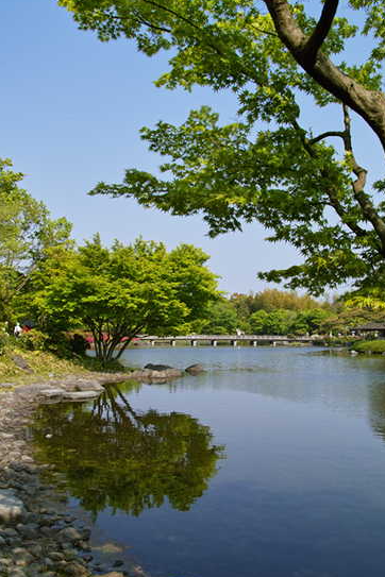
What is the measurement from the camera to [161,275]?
23.4 m

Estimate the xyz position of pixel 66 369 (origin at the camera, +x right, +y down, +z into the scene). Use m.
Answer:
(-6.33, 4.06, 21.03)

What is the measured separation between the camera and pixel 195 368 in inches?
1119

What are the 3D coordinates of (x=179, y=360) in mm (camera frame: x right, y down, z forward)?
(-1294, 7010, 40616)

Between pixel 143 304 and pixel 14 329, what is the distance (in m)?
9.38

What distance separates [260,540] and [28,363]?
16.8 meters

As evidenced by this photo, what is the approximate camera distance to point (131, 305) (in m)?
20.3

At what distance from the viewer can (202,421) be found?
11868mm

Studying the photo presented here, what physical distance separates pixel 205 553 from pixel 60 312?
769 inches

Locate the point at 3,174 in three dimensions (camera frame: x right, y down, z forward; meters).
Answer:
(-15.33, -9.21, 34.75)

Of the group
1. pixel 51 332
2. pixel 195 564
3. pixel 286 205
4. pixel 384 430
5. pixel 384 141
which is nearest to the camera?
pixel 384 141

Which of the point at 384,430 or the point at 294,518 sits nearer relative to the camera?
the point at 294,518

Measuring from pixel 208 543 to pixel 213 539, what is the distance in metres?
0.11

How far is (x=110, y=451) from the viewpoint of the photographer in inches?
336

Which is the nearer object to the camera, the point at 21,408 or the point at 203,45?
the point at 203,45

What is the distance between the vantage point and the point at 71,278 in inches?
850

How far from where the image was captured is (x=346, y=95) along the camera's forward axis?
2.71 metres

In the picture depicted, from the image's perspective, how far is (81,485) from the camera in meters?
6.50

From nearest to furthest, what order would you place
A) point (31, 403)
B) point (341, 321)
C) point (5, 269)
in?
point (31, 403)
point (5, 269)
point (341, 321)

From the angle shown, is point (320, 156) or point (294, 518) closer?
point (320, 156)

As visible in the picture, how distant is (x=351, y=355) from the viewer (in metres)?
46.4

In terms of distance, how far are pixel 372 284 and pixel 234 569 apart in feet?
11.0

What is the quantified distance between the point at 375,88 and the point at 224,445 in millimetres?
7272
